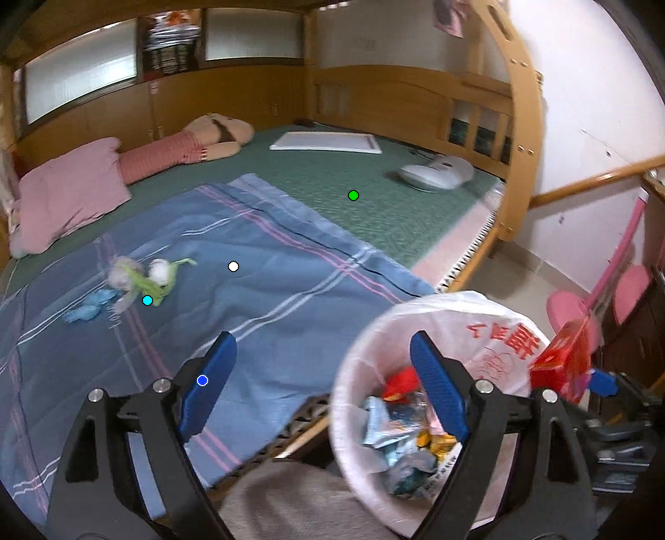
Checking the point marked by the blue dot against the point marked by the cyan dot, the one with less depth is the point marked by the blue dot.
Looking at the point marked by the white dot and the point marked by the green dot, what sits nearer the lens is the point marked by the white dot.
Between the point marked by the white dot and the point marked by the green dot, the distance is 392 millimetres.
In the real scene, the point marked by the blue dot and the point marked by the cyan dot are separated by 382 millimetres, point to point.
